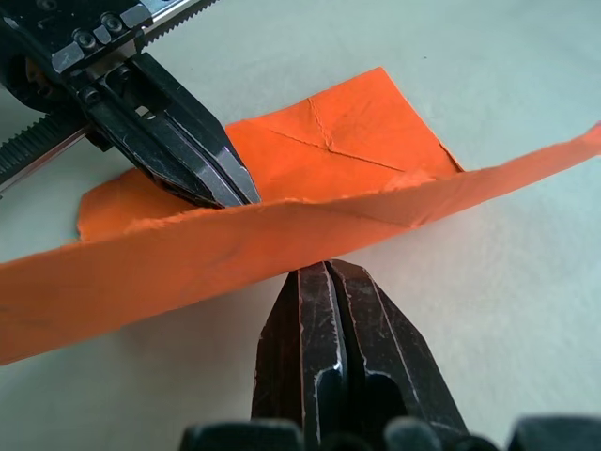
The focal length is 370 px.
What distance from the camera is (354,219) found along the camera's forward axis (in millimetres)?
92

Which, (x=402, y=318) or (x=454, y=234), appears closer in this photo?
(x=402, y=318)

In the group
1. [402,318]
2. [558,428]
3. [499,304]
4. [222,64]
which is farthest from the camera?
[222,64]

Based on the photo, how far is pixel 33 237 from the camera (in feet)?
0.485

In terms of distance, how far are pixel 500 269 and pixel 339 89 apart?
0.345 feet

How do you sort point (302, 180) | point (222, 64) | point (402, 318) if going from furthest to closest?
point (222, 64) > point (302, 180) > point (402, 318)

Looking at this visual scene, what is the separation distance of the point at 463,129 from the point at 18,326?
158 millimetres

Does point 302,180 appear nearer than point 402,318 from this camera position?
No

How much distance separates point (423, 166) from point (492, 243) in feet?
0.130

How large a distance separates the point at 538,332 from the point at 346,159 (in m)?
0.089

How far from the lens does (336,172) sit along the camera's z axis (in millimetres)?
149

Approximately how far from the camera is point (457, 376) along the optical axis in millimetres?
105

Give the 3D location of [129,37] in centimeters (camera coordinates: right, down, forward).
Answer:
(-5.9, -6.4, 12.4)

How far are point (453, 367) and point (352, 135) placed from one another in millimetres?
97

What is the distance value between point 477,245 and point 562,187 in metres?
0.041

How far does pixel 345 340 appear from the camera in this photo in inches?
2.57

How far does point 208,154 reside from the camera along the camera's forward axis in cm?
13.0

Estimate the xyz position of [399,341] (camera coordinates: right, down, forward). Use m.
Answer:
(0.017, 0.021, 0.064)

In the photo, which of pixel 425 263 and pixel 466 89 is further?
pixel 466 89

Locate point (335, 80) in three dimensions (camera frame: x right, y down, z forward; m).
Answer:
(0.016, -0.069, 0.176)

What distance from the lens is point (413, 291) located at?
0.119 m

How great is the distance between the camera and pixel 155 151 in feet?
0.416

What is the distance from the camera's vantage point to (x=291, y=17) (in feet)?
0.682
